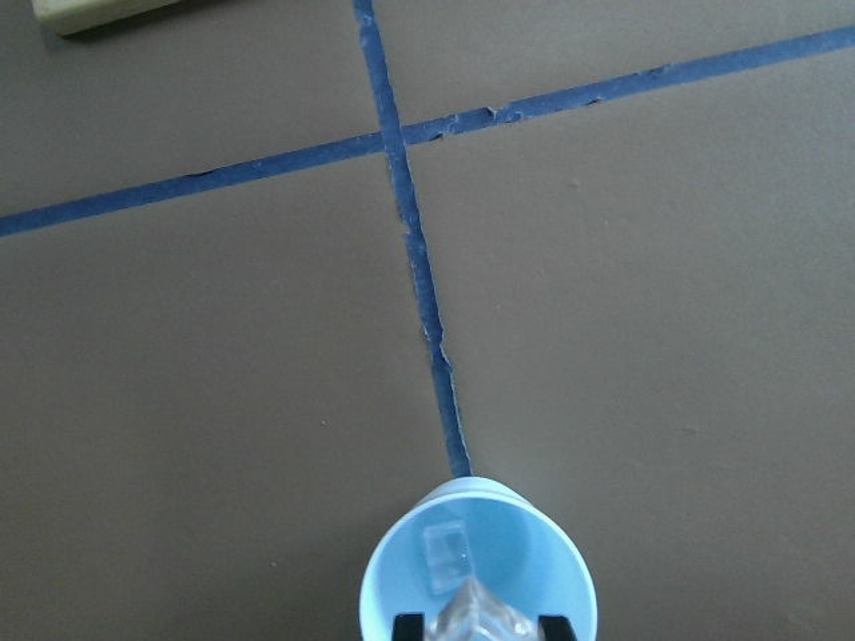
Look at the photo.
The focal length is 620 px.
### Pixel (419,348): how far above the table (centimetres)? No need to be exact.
It's 0 centimeters up.

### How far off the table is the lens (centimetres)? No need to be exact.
The camera is at 29 centimeters.

